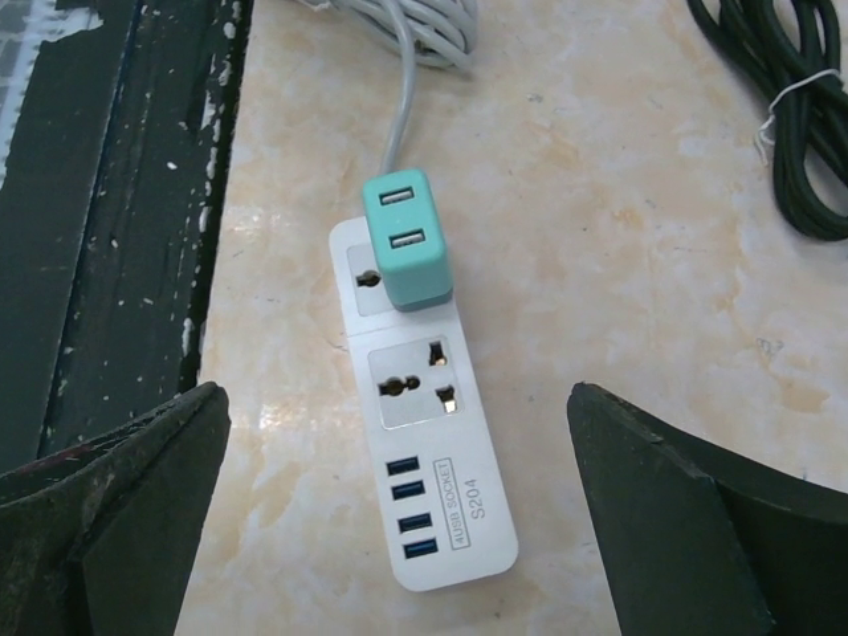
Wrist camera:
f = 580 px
Q: Grasp planning: width of the plug at (402, 217) in inches? A rough figure will do. Leave out the unit.
A: 1
Q: How long would the plug at (402, 217) be if I held it up to a ruler in inches? A rough figure will do. Leave out the unit.
A: 2
Q: How far away from the viewer does the white power strip sit in inches? A rough figure will do. Leave out the unit.
A: 9
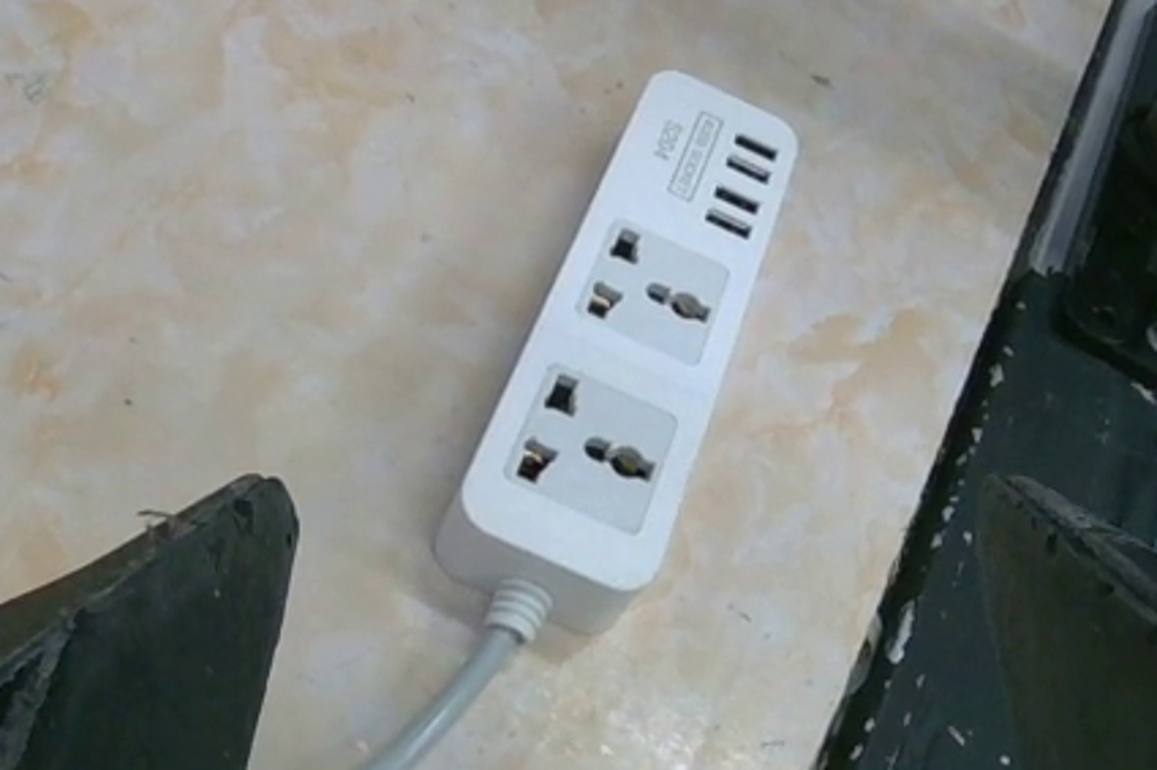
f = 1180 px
Q: Grasp planning: width of the white power strip at (559, 518) in inches? A rough figure will do. Leave out the unit.
A: 2
Q: How far away from the viewer does the white power strip at (559, 518) sit in inches? A rough figure will do. Leave out the unit.
A: 10
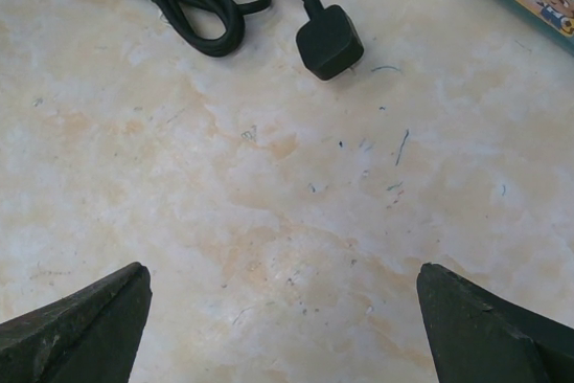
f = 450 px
Q: How far away from the viewer does the black plug at (329, 45) sit in inches? A rough figure will do. Leave out the unit.
A: 11
